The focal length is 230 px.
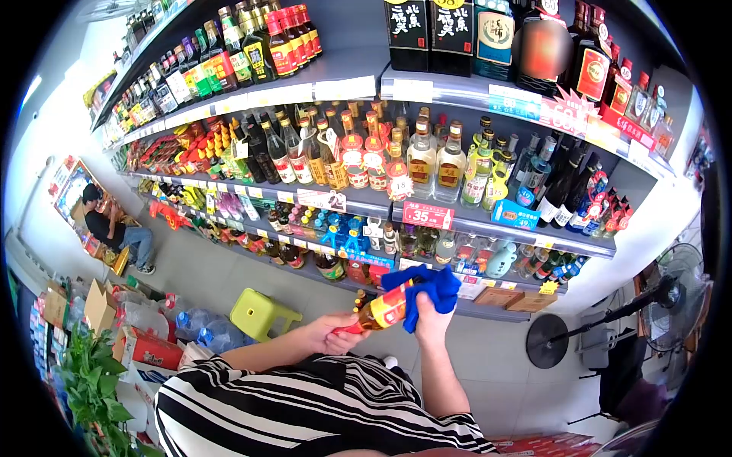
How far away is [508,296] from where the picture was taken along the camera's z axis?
3.318 ft

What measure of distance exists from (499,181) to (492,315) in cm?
108.2

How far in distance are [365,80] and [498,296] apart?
1.173m

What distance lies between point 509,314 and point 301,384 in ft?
4.589

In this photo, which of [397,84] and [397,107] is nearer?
[397,84]

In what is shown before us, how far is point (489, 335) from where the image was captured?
1.332m

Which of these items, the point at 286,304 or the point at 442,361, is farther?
the point at 286,304

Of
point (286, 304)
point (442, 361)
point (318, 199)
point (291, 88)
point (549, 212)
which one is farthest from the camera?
point (286, 304)

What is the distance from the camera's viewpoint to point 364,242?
1018 mm

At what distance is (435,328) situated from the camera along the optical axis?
12.63 inches

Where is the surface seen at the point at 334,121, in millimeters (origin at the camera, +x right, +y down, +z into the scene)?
(-88, -308, 677)

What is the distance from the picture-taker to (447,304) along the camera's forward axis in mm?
308

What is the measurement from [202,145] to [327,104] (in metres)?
0.798

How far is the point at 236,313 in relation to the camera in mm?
1174

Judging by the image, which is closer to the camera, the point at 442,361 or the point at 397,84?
the point at 442,361

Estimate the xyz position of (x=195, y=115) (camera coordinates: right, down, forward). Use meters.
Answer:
(-0.557, -0.353, 0.574)

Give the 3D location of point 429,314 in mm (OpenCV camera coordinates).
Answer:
(98, 136, 312)

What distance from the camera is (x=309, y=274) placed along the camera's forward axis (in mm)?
1493

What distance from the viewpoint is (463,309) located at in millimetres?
1337

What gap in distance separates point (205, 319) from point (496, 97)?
1.733 m

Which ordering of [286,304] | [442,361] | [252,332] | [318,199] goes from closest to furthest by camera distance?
1. [442,361]
2. [318,199]
3. [252,332]
4. [286,304]

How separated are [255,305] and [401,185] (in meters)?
1.104

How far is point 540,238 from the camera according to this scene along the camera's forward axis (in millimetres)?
576
